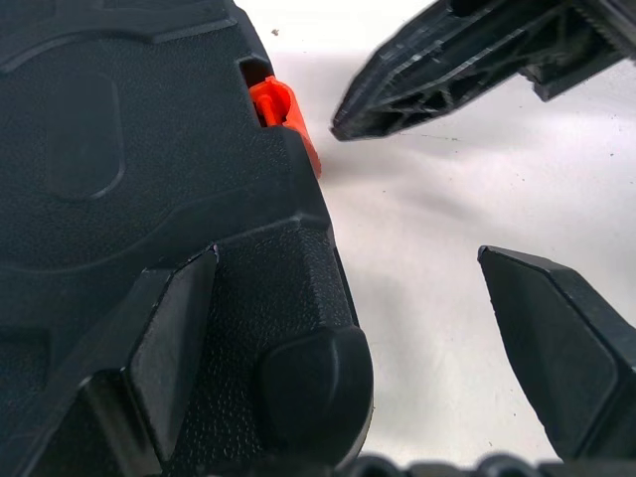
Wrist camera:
[INFO] closer one (the spot at (219,158), the spot at (54,22)): spot at (219,158)
[INFO] closer one (the spot at (129,83), the spot at (142,253)): spot at (142,253)
[INFO] closer one (the spot at (581,300), the spot at (114,200)): spot at (581,300)
[INFO] real distance the spot at (54,22) to the spot at (581,300) (inches): 7.7
[INFO] measured depth of the spot at (564,360) (inches): 2.8
